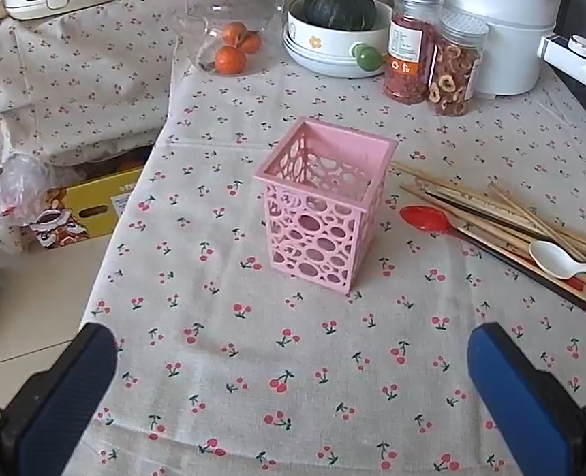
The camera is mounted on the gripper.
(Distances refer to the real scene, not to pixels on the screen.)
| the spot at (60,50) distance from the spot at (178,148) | 330 mm |
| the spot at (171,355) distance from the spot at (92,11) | 555 mm |
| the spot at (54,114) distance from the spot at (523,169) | 681 mm |
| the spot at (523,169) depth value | 416 mm |
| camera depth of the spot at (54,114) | 583 mm |
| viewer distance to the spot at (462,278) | 328 mm |
